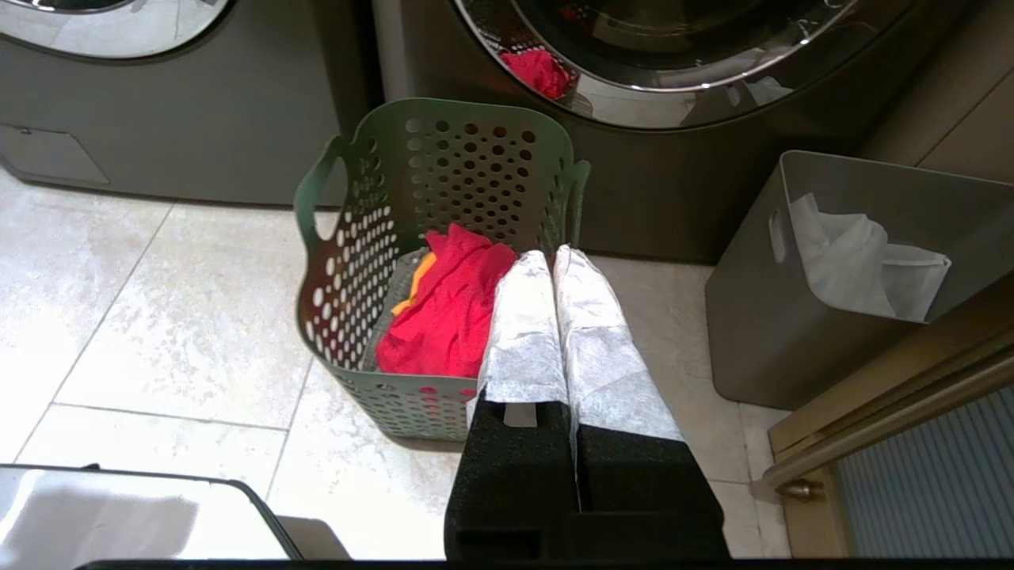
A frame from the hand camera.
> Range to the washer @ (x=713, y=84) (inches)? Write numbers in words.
Twenty-five inches.
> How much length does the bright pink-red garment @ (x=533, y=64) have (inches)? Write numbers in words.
Three inches.
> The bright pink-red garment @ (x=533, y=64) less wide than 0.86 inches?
No.
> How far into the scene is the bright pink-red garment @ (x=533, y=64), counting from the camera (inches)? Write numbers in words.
Twenty-five inches.
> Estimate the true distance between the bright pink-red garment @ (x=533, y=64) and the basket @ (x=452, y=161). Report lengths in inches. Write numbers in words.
Seven inches.
